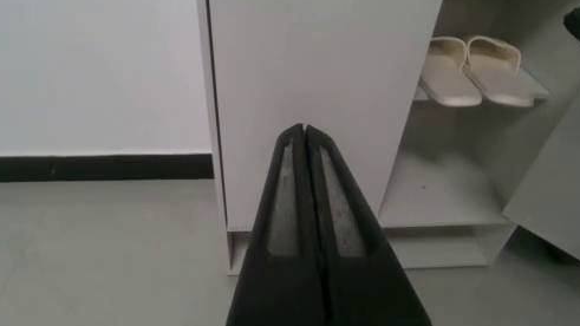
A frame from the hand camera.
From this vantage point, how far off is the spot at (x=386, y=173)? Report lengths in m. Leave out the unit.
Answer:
0.626
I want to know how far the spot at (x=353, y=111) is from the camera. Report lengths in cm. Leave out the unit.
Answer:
53.8
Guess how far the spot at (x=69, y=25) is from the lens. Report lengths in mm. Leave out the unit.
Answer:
713
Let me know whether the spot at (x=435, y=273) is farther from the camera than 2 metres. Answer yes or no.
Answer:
no
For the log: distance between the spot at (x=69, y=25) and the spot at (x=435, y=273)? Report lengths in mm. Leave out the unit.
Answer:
900
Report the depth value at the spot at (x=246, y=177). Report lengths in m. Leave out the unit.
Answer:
0.597
